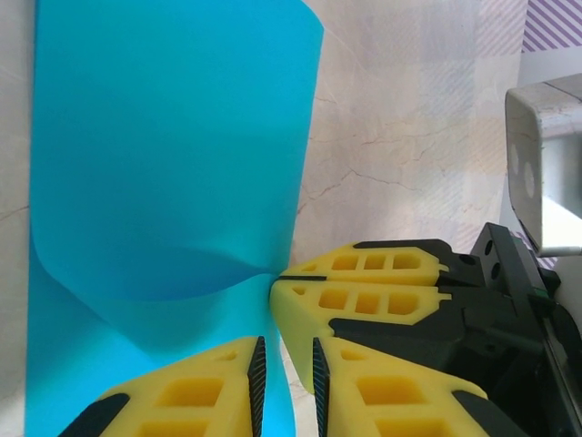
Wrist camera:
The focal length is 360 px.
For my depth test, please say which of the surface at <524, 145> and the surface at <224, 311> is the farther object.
surface at <224, 311>
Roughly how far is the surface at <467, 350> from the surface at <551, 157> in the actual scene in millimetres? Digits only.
58
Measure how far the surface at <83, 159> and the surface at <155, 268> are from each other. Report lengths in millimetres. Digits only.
37
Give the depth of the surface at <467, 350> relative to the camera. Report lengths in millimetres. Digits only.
105
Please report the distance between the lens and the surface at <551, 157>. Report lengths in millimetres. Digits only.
88
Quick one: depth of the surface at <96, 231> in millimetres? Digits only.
93
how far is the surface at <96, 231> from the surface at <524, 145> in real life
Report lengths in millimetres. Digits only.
120
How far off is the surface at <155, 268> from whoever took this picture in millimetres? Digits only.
107
